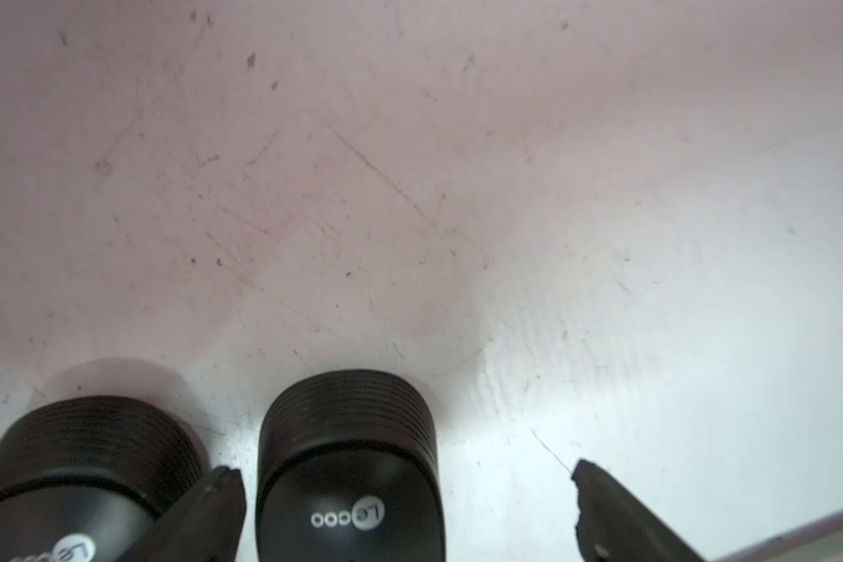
What is the black oval wireless mouse near x=350, y=517's position relative to the fingertips, in the tool frame?
15 millimeters left, 24 millimeters down, 9 millimeters forward.
